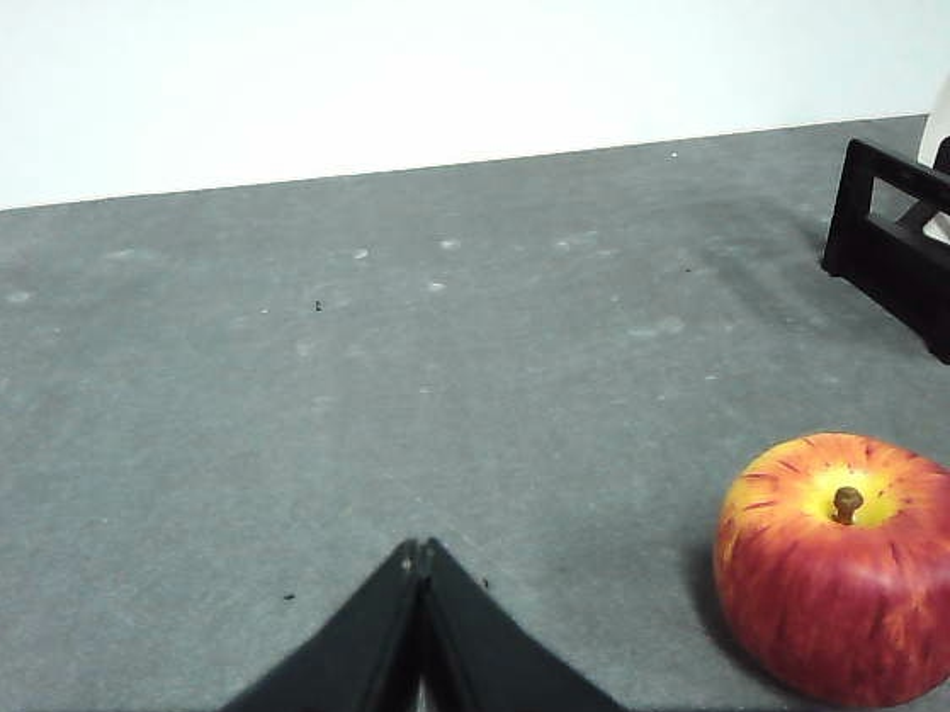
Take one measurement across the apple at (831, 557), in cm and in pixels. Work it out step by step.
Actual size ≈ 7.7 cm
Edge pixels: (831, 434), (831, 702)
Apparent size = 702 - 434 = 268 px
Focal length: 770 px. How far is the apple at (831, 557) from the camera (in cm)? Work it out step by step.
Distance = focal length * actual size / apparent size = 770 * 7.7 / 268 = 22.1 cm
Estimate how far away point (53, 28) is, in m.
0.642
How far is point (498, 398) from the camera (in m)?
0.385
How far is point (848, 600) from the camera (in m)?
0.200
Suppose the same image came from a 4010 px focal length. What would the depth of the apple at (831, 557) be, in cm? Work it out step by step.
Distance = focal length * actual size / apparent size = 4010 * 7.7 / 268 = 115.2 cm
